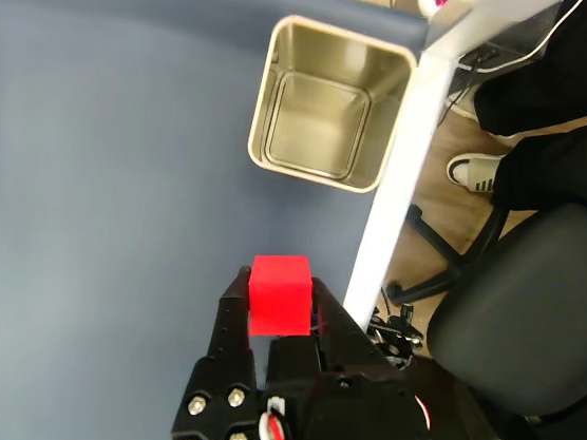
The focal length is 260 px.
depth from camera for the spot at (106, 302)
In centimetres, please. roughly 25 centimetres
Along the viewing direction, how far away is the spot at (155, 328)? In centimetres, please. roughly 26 centimetres
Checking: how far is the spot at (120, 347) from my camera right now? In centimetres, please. roughly 26 centimetres
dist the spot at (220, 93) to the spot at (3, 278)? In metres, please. roughly 0.27 metres
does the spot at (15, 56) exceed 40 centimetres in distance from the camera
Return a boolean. false
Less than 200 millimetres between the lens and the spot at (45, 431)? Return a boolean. false
